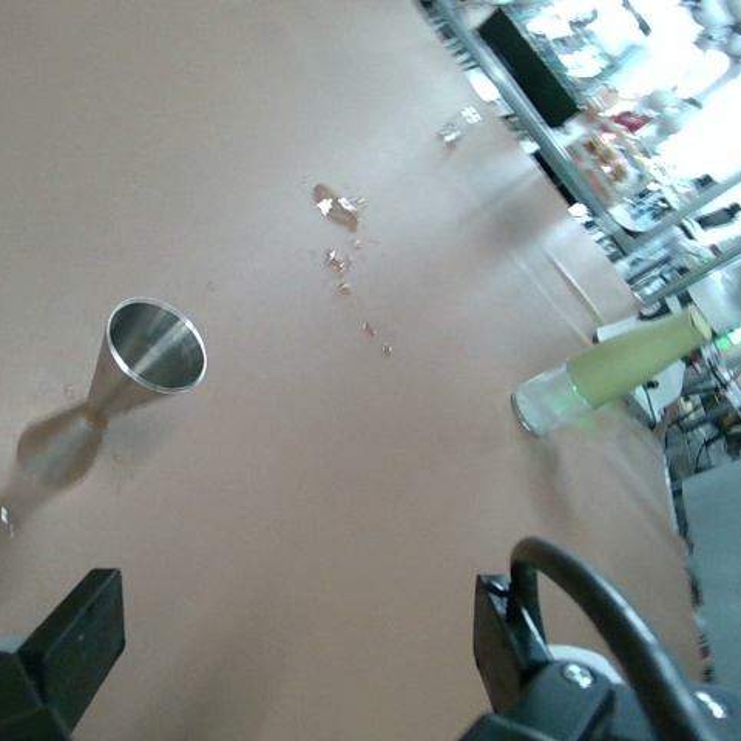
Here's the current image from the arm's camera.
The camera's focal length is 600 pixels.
200 millimeters forward along the gripper axis — would that still leave it short of the metal jigger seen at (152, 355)?
[A] Yes [B] No
=> B
Which way is the metal jigger from the gripper, left or right?
[A] left [B] right
=> A
vertical gripper-frame offset to the metal jigger?
[A] 62 millimeters down [B] 62 millimeters up
=> B
